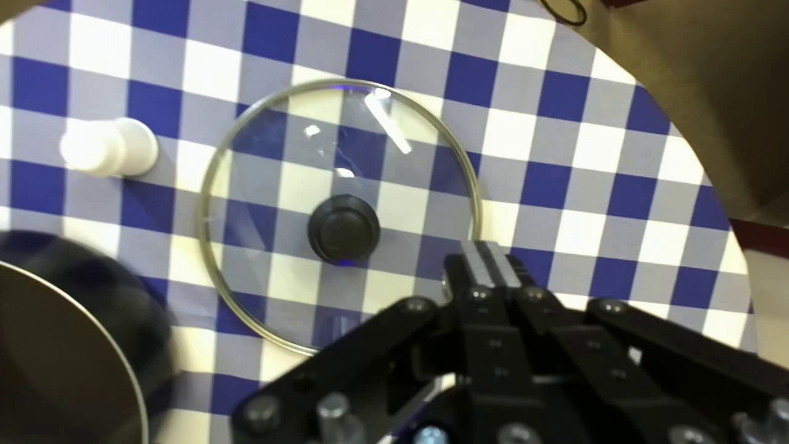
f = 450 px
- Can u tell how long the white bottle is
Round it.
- 7 centimeters
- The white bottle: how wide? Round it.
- 4 centimeters
